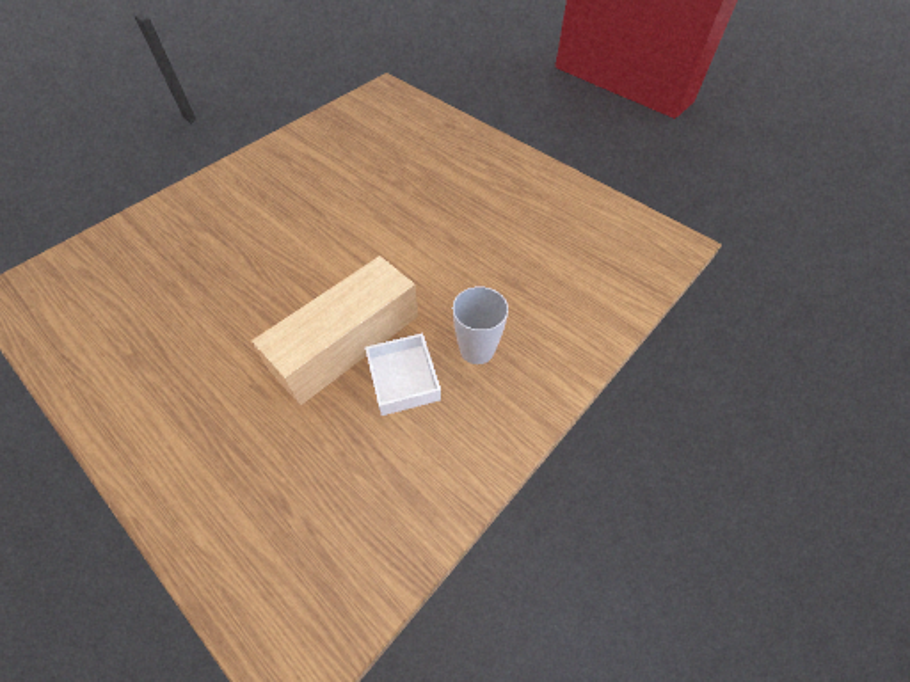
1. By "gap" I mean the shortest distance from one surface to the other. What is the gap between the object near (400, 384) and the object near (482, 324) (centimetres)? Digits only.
4
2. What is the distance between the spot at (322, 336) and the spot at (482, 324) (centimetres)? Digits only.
20
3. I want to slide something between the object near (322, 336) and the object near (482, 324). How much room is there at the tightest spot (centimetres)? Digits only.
6
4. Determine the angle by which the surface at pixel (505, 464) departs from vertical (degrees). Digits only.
90
